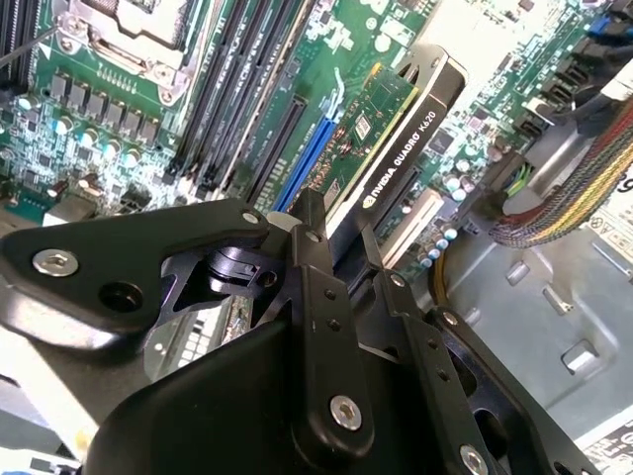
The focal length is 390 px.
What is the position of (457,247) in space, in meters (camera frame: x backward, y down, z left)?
(-0.267, 0.008, -0.097)

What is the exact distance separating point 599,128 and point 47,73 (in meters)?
0.293

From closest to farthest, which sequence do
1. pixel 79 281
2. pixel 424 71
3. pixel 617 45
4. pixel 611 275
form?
1. pixel 79 281
2. pixel 424 71
3. pixel 611 275
4. pixel 617 45

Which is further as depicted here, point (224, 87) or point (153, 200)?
point (153, 200)

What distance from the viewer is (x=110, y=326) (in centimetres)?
6.1

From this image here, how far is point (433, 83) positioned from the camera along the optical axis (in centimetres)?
11.8

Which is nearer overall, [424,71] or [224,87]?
[424,71]

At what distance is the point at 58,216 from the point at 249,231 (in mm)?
190

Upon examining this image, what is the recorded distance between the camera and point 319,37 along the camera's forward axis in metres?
0.207

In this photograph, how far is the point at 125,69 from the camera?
211 mm

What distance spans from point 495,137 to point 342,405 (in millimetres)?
218

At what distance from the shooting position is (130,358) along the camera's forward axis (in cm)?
6.6

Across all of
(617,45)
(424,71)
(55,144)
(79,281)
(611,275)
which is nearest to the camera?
(79,281)

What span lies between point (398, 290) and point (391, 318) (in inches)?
0.76

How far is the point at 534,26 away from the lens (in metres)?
0.204

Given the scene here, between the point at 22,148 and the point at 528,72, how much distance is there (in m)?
0.303

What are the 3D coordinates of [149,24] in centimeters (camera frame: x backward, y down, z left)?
(-20.2, -11.1, 8.6)

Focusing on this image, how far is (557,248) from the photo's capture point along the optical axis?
197 mm

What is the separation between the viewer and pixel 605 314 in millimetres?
162

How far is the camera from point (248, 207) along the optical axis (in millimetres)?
114

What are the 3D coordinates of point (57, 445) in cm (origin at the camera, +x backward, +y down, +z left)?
(-15.7, 8.4, 10.4)

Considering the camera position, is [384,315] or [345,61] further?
[345,61]

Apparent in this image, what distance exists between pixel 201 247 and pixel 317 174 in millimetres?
76
